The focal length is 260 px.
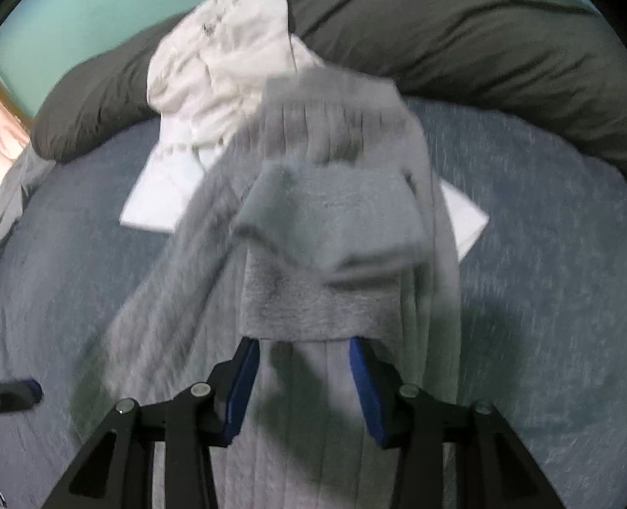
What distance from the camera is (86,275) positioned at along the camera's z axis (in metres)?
0.17

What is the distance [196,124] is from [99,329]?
0.728 feet

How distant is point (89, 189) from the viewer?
0.26 meters

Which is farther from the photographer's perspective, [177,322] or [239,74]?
[239,74]

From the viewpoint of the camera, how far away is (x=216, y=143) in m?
0.22

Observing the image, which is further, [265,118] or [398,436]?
[265,118]

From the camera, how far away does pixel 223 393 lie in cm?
7.1

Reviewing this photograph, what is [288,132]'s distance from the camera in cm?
17.9

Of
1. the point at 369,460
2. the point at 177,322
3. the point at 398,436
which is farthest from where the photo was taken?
the point at 177,322

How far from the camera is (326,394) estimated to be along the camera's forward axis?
11.1 centimetres

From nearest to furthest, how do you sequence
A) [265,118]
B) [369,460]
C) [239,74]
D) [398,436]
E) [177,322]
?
[398,436] → [369,460] → [177,322] → [265,118] → [239,74]

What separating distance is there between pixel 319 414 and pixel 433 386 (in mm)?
62

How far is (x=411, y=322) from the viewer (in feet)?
0.40

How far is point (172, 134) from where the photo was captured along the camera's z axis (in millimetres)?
237

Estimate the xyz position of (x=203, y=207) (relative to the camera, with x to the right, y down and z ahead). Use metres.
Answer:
(-0.071, -0.031, 0.157)

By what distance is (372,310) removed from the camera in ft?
0.39

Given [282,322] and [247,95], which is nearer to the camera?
[282,322]

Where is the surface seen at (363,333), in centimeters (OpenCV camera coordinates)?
(2.3, 3.6, 11.6)

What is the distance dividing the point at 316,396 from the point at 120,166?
1.148ft

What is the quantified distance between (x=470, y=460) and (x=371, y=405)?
0.04m

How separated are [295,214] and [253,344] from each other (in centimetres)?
6.6

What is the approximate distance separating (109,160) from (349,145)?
0.35 metres

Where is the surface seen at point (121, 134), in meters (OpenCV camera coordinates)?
(-0.334, -0.222, 0.332)
